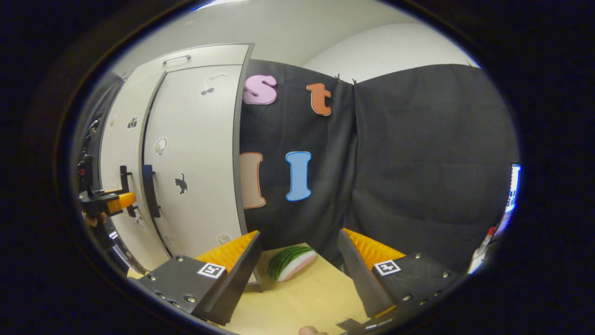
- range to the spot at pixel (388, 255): 83 millimetres
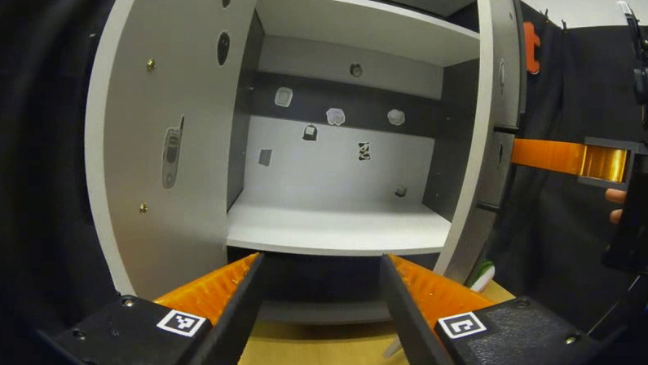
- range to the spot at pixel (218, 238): 330 millimetres
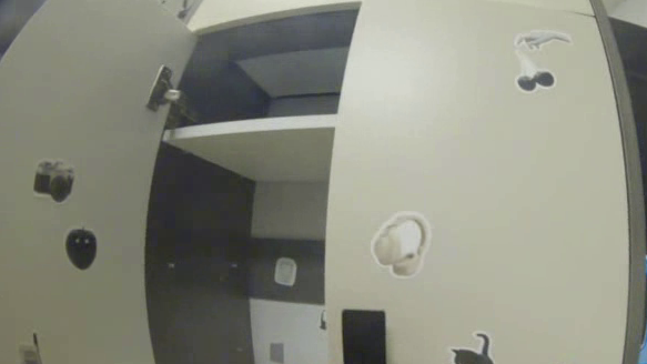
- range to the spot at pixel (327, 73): 528 millimetres
